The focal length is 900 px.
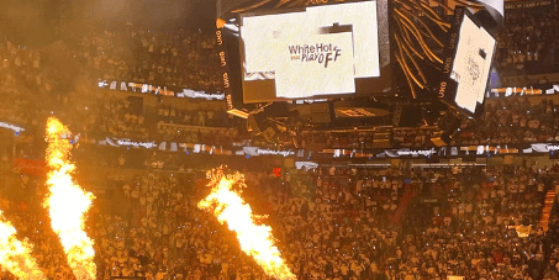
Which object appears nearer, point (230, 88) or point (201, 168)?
point (230, 88)

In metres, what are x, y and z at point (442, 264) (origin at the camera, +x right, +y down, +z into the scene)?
(4.62, 3.53, 25.55)

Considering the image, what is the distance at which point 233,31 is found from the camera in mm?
14950

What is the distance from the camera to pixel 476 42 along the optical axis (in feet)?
48.0

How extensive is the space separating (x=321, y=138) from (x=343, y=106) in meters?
18.9

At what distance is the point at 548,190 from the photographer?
29.4 m

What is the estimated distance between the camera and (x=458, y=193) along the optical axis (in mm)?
30012

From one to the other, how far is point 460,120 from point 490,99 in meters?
17.1

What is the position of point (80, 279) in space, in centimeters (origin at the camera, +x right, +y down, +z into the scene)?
(-524, 368, 2392)

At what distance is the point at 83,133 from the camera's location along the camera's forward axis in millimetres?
30661

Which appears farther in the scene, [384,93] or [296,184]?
[296,184]

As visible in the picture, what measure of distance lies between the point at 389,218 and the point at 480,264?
600 cm

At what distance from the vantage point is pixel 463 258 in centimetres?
2551

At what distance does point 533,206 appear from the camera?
90.8 feet

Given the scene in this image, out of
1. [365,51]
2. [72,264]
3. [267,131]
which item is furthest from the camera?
[72,264]

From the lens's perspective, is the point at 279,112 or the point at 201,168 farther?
the point at 201,168

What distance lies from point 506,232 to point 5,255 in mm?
13935

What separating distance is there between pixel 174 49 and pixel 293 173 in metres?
6.52

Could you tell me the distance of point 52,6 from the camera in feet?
102

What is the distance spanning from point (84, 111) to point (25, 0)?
13.8ft

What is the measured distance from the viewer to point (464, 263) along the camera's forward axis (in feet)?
82.6

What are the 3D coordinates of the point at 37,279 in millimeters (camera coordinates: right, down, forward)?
(-6037, 3481, 22637)

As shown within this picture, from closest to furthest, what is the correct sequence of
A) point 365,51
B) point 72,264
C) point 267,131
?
1. point 365,51
2. point 267,131
3. point 72,264
